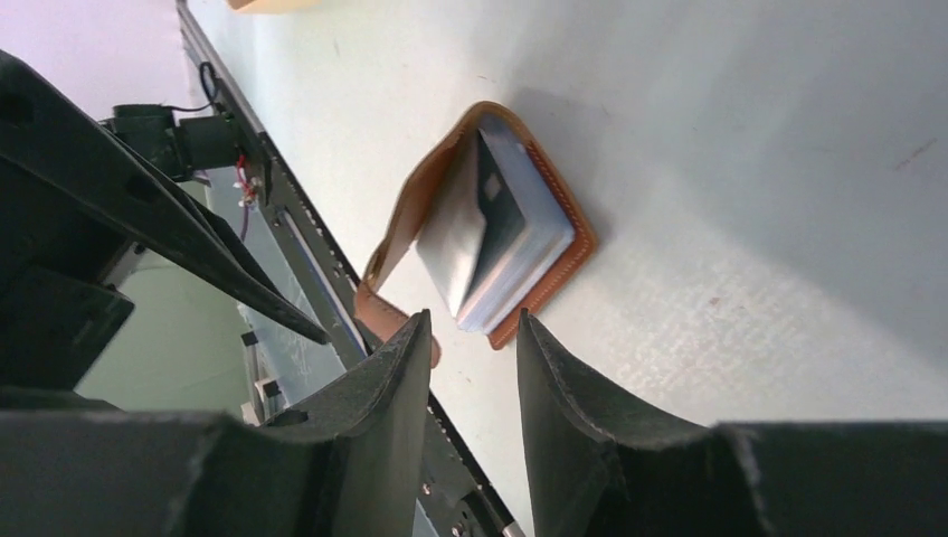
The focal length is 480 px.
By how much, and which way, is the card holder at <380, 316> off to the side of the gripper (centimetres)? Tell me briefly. Should be 3.9 cm left.
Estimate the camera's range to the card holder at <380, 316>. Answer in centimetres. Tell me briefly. Roughly 20.0 cm from the viewpoint.
